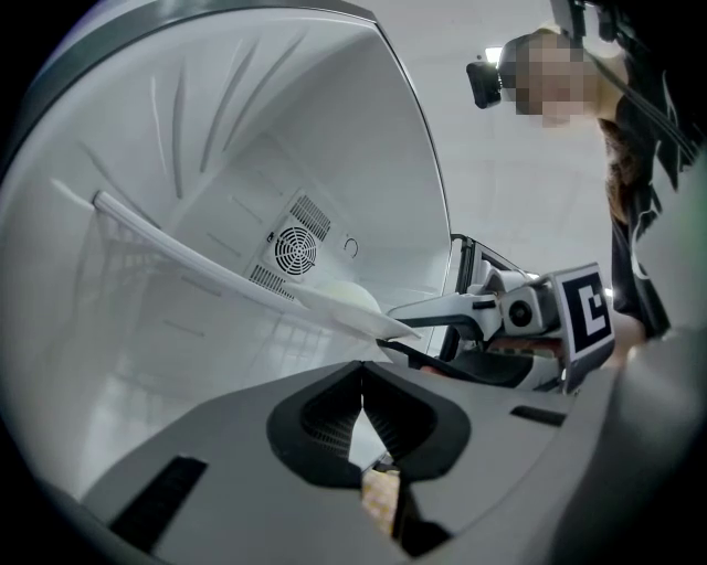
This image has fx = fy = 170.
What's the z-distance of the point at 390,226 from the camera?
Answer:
The point at 390,226 sits about 32.7 centimeters away.
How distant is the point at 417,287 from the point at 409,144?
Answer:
24.0 centimeters
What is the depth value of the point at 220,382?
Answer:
Its depth is about 18.2 centimeters.
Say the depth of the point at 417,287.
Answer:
31.4 centimeters.
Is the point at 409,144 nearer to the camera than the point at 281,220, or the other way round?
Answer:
I'd say the point at 409,144.
